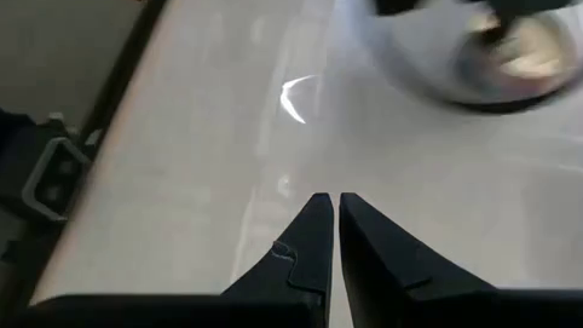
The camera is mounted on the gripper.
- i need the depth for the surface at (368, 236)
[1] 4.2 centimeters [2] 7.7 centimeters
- 2
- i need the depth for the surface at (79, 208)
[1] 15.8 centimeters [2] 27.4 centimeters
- 2
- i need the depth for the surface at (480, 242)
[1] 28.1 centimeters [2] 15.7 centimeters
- 1
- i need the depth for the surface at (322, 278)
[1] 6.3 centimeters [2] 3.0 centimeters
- 1
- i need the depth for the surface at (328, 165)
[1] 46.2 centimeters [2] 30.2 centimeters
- 2
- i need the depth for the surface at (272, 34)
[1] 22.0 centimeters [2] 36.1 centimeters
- 2
